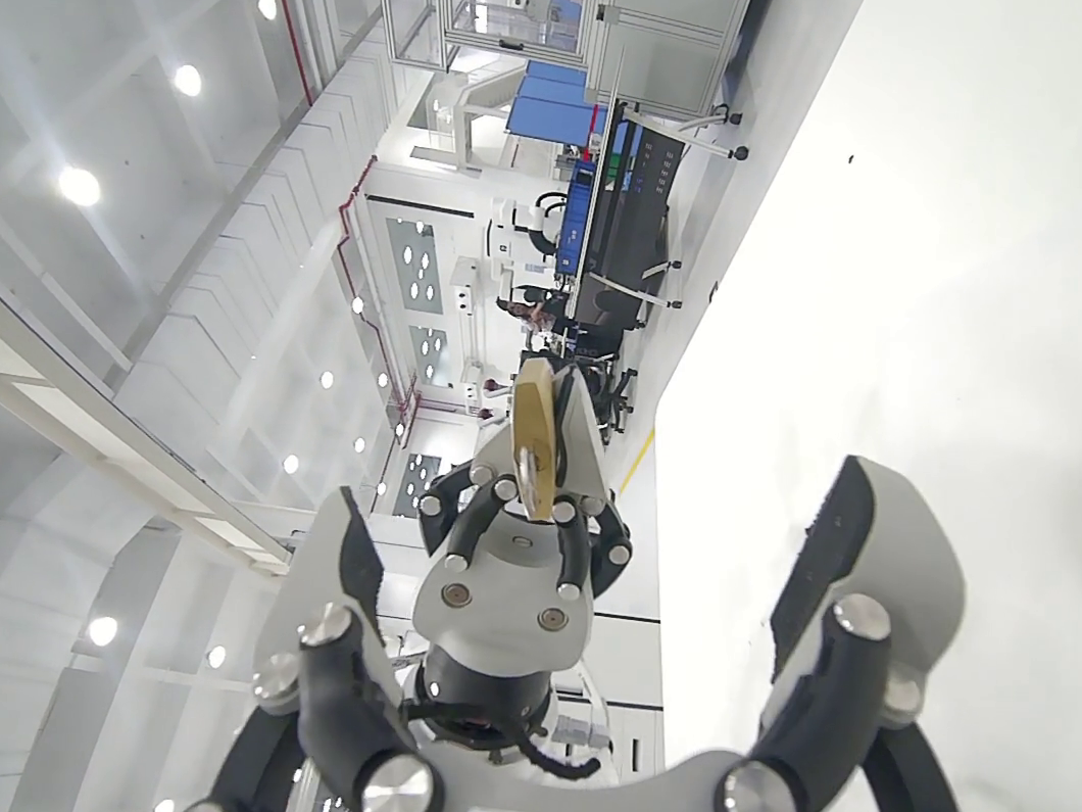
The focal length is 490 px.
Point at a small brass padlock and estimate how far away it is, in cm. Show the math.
Position in the image: (534, 431)
Opposite edges: (534, 359), (534, 519)
Size in pixels = 519 - 359 = 160 px
Actual size ≈ 5.5 cm
Distance = focal length · actual size / size in pixels = 490 · 5.5 / 160 = 16.8 cm
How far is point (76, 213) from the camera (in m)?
2.410
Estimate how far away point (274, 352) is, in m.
3.786
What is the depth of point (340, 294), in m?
4.814
